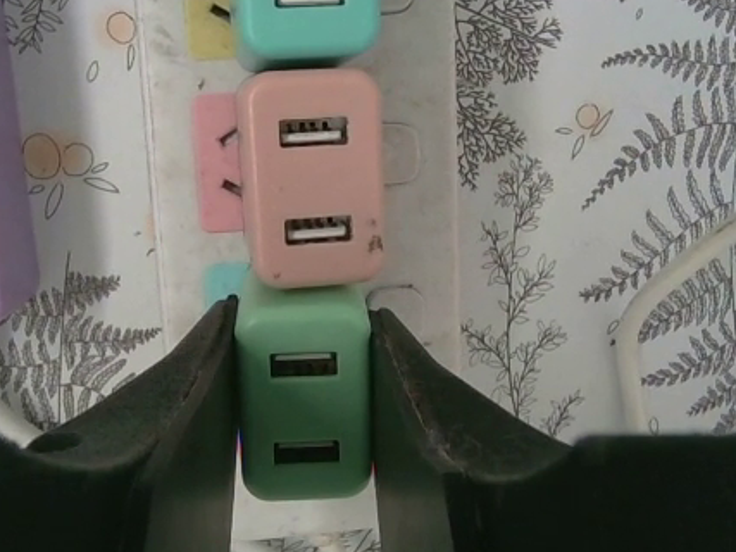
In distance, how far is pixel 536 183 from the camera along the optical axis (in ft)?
0.69

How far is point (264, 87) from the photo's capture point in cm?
11.8

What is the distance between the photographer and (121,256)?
19.5 centimetres

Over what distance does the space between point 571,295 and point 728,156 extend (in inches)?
2.61

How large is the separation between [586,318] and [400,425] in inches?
6.10

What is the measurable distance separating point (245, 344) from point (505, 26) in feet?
0.43

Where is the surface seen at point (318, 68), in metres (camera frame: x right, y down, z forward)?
(-0.010, -0.040, 0.128)

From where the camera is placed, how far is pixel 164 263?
16.7 centimetres

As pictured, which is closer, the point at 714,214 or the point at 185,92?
the point at 185,92

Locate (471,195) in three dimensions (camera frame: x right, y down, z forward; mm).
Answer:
(31, -25, 209)

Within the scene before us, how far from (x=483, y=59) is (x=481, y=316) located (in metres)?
0.08

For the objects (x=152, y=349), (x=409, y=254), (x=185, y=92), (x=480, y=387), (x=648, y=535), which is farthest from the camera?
(x=480, y=387)

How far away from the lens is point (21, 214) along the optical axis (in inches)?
7.05

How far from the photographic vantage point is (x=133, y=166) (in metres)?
0.19

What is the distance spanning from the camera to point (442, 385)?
99mm

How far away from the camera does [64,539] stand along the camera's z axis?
0.05m

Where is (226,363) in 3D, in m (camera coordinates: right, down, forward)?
(-0.022, 0.014, 0.106)

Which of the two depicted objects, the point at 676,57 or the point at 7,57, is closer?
the point at 7,57

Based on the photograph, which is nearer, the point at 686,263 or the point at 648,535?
the point at 648,535

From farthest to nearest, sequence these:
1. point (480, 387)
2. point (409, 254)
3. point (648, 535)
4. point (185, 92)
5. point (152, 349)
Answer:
point (480, 387) → point (152, 349) → point (409, 254) → point (185, 92) → point (648, 535)

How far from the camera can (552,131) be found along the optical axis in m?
0.21
